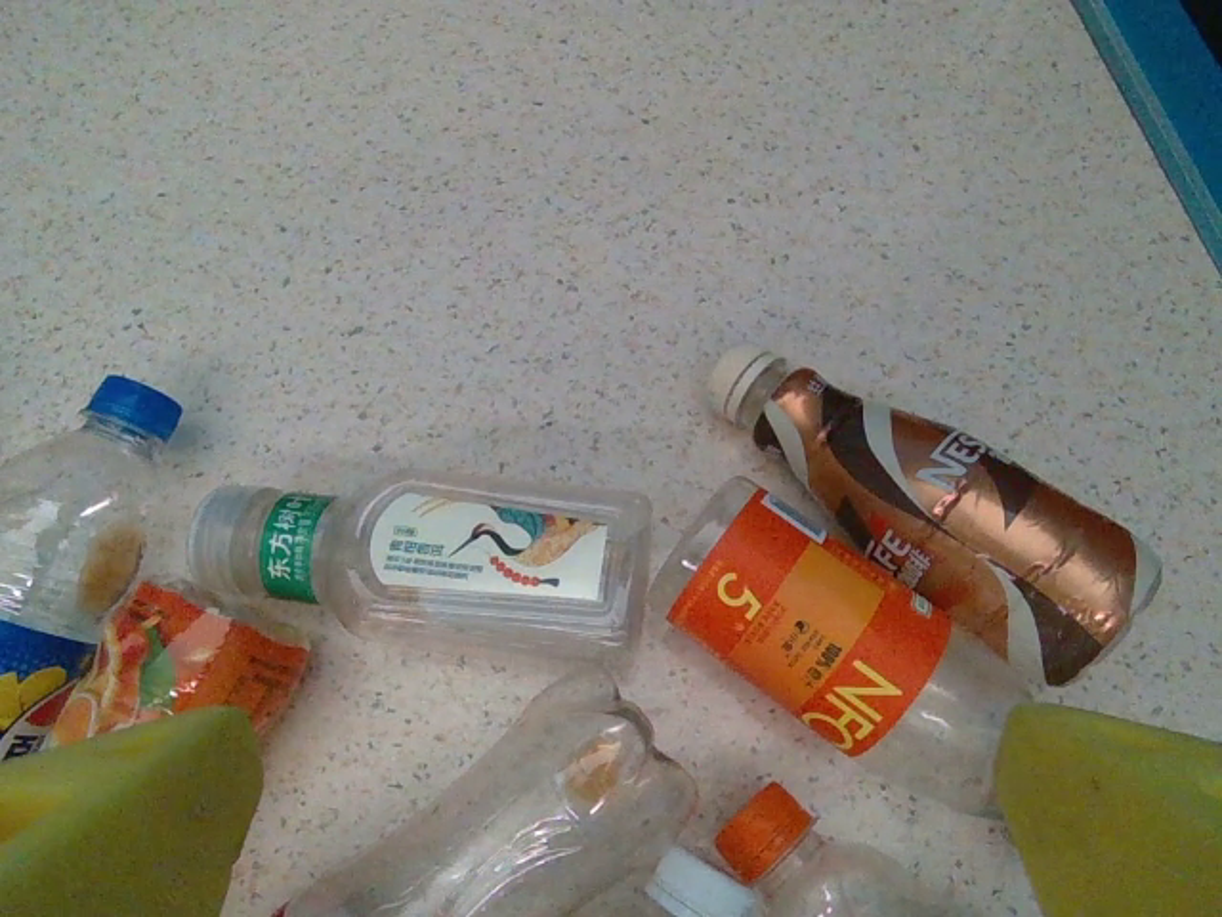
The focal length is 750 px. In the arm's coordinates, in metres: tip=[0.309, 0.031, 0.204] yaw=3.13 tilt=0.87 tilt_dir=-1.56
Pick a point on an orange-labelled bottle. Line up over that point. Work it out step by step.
Orange-labelled bottle: pixel (823, 650)
Going straight down, the gripper lands at: (637, 770)
Gap right in the image: about 0.058 m
Gap up in the image: about 0.034 m
Image right, in the arm's axes = (cos(yaw), sin(yaw)) = (cos(3.13), sin(3.13)) = (-1.000, 0.012)
Image up, in the arm's axes = (-sin(yaw), cos(yaw)) = (-0.012, -1.000)
Move = gap right * image right + gap up * image up = 0.058 * (-1.000, 0.012) + 0.034 * (-0.012, -1.000) = (-0.058, -0.033) m
Target = tip + move = (0.309, 0.031) + (-0.058, -0.033) = (0.251, -0.002) m
Length of the move = sqrt((-0.058)^2 + (-0.033)^2) = 0.067 m
Lined up before moving (within 0.02 m)? 0.067 >= 0.02, so no
